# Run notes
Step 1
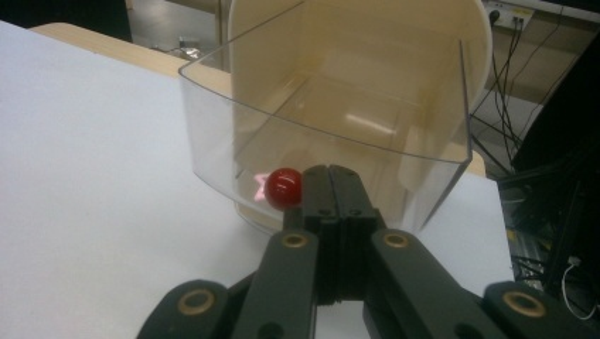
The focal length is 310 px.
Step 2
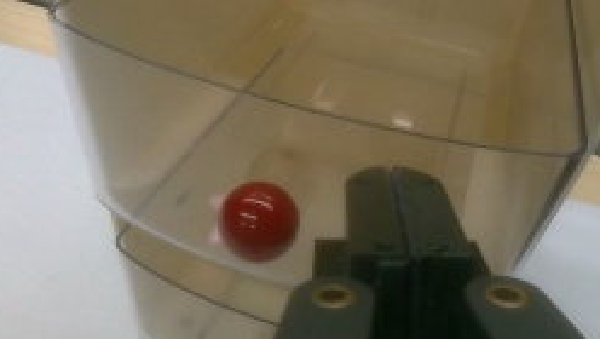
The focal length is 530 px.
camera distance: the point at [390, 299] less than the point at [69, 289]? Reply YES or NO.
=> YES
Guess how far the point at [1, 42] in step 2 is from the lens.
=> 18.0 inches
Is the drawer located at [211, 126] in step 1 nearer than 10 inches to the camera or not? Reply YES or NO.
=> YES
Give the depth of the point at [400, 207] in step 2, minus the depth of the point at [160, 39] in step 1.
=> -76.8 inches
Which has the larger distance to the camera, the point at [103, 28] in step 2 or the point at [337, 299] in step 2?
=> the point at [103, 28] in step 2
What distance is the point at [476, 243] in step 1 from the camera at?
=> 11.7 inches
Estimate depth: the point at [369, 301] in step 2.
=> 2.7 inches
